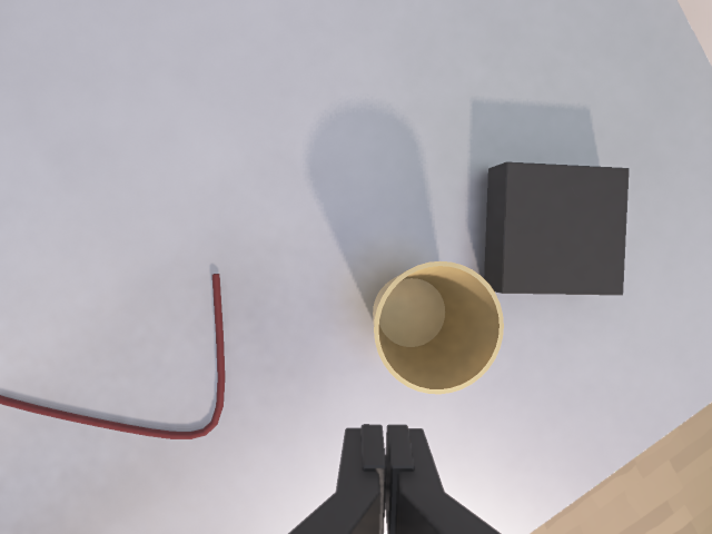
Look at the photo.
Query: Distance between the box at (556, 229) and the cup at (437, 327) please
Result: I get 113 millimetres.
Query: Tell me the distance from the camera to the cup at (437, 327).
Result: It's about 422 millimetres away.
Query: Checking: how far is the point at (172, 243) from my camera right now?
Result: It's about 397 millimetres away.
